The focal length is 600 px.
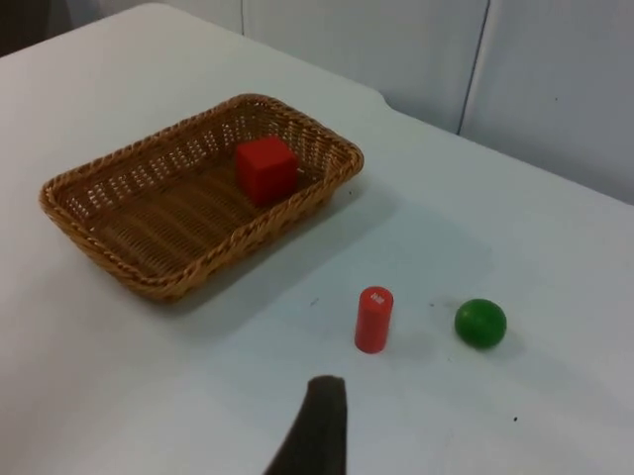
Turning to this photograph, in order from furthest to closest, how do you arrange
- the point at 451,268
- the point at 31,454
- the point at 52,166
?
the point at 52,166
the point at 451,268
the point at 31,454

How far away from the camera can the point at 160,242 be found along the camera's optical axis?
2.036ft

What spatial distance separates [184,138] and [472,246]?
1.120ft

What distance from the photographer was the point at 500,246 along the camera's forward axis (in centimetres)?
65.5

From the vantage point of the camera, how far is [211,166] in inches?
28.24

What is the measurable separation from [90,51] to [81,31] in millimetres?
83

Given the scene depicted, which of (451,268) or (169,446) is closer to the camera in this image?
(169,446)

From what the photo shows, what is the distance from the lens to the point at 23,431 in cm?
47.8

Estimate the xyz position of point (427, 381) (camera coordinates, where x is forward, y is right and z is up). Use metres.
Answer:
(0.524, 0.097, -0.111)

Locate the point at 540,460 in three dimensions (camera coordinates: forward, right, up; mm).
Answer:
(475, 175, -161)

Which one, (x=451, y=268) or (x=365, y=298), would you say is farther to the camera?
(x=451, y=268)

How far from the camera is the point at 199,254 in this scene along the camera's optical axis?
60.5 cm

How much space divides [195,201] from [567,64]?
45.8 cm

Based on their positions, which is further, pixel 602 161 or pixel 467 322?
pixel 602 161

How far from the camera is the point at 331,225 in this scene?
672 millimetres

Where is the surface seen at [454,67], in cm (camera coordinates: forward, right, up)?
(80.2, 18.3, 24.7)

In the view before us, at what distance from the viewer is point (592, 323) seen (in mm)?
580

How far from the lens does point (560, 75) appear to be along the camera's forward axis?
0.723 m

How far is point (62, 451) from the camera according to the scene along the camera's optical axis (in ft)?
1.534

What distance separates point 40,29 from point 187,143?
3.176 feet

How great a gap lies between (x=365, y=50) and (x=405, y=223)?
1.071 ft

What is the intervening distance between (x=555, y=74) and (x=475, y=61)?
103 mm

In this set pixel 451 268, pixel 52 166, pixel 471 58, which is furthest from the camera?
pixel 471 58
